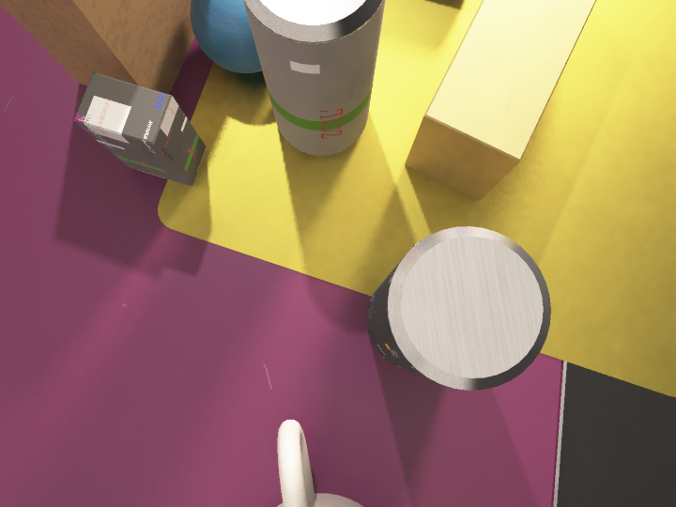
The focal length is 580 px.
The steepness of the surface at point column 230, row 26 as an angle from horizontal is 38 deg.
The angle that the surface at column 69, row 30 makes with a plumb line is 0 deg.
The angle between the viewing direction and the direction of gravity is 8 deg.
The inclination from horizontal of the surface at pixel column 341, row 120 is 90 deg.
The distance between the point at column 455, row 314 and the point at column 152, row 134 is 15.7 centimetres.
